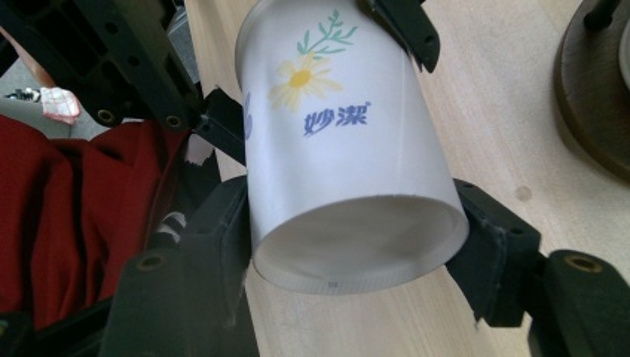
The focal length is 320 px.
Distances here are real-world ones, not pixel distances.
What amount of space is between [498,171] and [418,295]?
2.62 inches

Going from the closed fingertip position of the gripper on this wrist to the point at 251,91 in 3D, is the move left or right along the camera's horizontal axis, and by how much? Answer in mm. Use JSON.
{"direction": "left", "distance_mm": 25}

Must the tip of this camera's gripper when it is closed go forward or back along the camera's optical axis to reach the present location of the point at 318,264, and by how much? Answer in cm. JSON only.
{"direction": "back", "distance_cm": 3.3}

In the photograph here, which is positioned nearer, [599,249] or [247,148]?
[247,148]

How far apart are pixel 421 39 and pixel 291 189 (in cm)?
6.3

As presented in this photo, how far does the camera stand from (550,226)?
0.431ft

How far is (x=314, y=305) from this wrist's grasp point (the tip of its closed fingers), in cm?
8.4

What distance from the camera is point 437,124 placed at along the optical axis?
15.6 cm

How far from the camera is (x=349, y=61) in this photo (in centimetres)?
7.1

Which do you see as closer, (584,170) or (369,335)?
(584,170)

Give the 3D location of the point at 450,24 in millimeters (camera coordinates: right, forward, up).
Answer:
(68, 159, 76)

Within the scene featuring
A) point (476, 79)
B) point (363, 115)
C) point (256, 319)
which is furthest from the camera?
point (256, 319)

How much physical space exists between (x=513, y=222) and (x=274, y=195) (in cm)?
5.1

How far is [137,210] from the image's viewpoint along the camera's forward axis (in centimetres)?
26.0

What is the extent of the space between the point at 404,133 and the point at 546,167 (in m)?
0.107

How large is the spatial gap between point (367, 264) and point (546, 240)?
0.310ft

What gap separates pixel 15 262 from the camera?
244 mm

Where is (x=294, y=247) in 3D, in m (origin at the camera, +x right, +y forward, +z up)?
(-0.004, 0.070, -0.015)

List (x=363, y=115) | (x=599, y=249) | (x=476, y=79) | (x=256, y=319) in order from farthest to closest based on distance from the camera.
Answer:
(x=256, y=319), (x=476, y=79), (x=599, y=249), (x=363, y=115)

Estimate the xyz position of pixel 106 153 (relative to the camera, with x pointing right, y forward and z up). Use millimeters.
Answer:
(-202, 312, 23)

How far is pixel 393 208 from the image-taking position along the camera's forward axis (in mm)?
61

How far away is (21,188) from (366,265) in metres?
0.311

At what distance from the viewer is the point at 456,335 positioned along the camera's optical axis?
0.141 m

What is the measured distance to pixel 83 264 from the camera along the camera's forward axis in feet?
0.812

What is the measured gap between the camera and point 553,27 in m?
0.140

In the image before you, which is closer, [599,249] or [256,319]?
[599,249]

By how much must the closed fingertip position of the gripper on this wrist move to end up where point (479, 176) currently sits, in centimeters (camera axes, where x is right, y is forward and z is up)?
(6.5, 3.3, 0.7)
